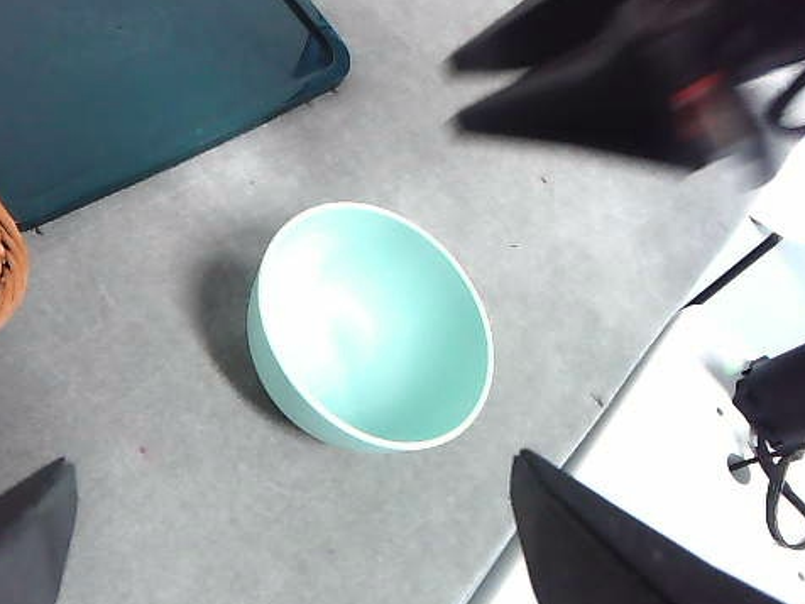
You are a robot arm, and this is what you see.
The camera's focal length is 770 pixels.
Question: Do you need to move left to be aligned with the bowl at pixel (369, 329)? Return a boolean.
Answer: False

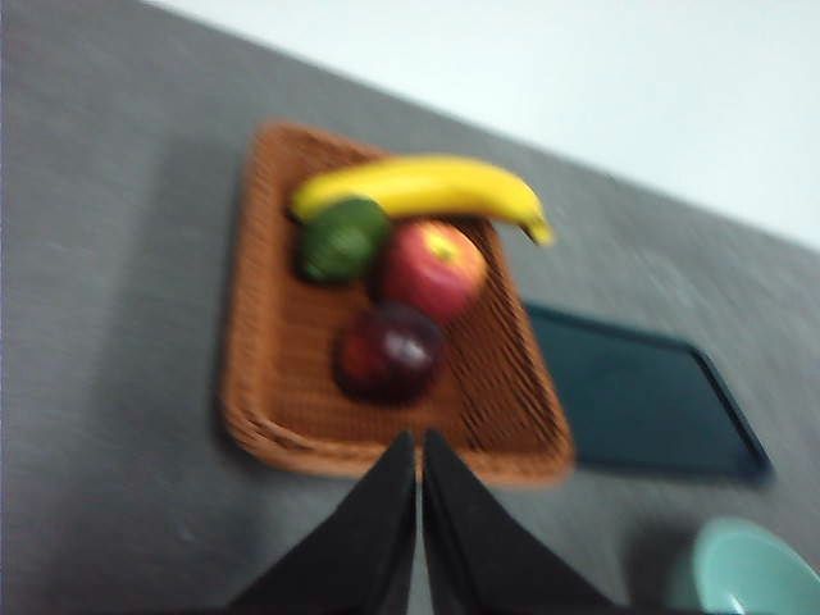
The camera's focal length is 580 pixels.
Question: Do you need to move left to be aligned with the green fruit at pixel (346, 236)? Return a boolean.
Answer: True

